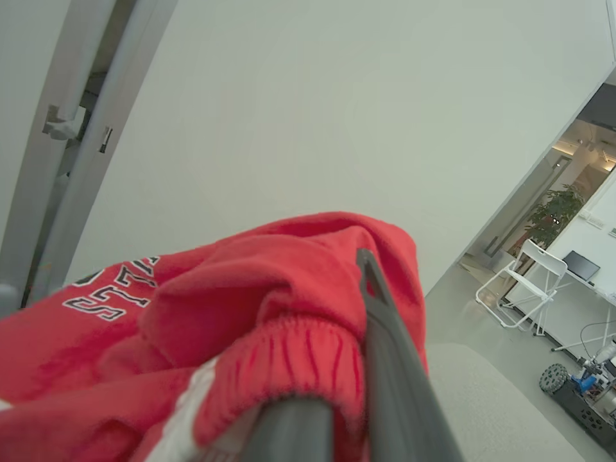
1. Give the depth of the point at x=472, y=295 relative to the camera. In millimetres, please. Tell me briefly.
2972 mm from the camera.
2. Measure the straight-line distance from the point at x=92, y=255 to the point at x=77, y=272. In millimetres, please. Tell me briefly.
That's roughly 35 mm.
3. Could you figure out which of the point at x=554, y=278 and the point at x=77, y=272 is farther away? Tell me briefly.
The more distant is the point at x=554, y=278.
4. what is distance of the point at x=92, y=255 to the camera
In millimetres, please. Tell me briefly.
I'd say 510 mm.
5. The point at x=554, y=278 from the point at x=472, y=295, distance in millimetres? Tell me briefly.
Roughly 730 mm.
